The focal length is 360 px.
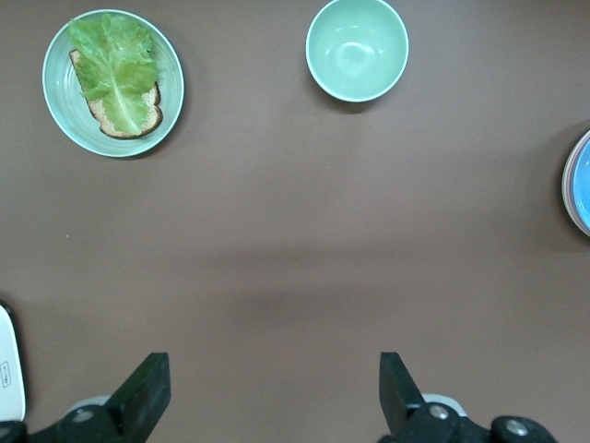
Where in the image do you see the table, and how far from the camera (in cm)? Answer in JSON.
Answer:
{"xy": [274, 370], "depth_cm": 58.4}

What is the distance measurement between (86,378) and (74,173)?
33.7 cm

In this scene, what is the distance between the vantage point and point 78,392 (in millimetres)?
593

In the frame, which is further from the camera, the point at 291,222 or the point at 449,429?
the point at 291,222

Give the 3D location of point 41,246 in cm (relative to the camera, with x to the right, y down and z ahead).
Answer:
(-40.4, 3.4, 55.9)

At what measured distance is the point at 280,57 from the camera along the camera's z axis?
518 mm

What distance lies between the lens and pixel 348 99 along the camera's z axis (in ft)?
1.58

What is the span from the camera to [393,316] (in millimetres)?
569

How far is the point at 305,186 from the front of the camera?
21.36 inches

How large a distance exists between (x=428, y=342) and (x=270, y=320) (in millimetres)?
257

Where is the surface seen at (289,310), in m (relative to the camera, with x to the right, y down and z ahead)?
(-0.014, 0.135, 0.569)

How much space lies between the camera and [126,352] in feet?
1.91

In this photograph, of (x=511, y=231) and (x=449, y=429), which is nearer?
(x=449, y=429)

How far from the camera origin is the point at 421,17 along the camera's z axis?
20.03 inches

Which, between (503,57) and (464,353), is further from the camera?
(464,353)

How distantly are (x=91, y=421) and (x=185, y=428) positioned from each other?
591mm

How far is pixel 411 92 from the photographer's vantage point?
0.52 metres

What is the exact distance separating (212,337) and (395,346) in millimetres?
296
